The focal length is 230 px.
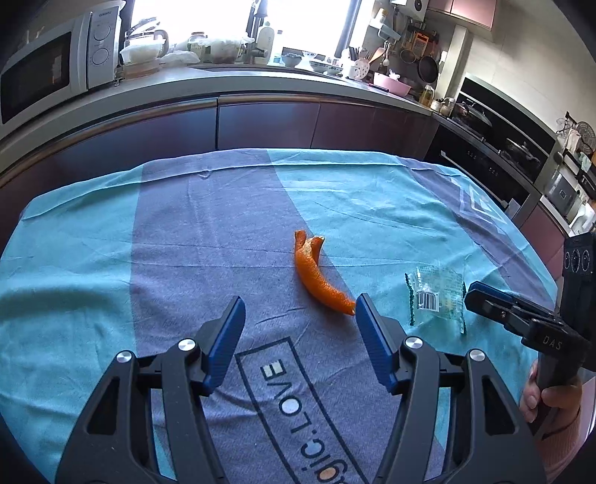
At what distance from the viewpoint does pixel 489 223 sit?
1.117ft

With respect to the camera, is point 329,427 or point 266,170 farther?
point 266,170

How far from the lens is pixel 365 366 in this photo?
140mm

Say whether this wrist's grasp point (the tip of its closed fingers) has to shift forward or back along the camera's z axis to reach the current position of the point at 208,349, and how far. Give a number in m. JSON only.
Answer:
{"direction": "back", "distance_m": 0.057}

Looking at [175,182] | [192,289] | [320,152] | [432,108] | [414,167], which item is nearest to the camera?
[192,289]

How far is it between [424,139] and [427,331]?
147.9cm

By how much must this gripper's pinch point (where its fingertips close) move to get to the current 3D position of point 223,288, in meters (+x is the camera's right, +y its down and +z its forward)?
(-0.056, 0.000, 0.030)

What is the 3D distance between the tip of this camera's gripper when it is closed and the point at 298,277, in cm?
5.3

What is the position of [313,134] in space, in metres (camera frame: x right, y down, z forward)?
(0.043, -0.353, 0.705)

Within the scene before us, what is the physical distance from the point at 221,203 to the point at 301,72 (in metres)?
1.093

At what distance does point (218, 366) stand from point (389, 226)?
0.237 m

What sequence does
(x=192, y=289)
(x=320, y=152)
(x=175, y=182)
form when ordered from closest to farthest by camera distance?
(x=192, y=289), (x=175, y=182), (x=320, y=152)

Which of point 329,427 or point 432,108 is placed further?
point 432,108

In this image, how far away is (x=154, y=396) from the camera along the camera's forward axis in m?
0.095

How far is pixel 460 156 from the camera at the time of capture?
3.683ft

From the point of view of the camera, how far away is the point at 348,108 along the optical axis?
2.348 feet

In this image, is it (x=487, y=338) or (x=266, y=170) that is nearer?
(x=487, y=338)

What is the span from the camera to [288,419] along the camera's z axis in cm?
10.6

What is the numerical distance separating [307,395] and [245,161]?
264mm

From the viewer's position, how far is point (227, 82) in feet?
1.365

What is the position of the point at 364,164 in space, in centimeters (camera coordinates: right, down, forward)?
(10.3, -12.4, 34.6)

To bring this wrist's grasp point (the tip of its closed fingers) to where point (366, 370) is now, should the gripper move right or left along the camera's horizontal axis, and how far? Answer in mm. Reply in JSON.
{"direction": "right", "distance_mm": 47}

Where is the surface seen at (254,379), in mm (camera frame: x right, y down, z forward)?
(-29, 85, 122)

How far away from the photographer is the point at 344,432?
0.344 ft

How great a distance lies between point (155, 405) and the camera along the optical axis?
0.298ft

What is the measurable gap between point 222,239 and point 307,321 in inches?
3.95

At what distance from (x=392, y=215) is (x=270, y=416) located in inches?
9.94
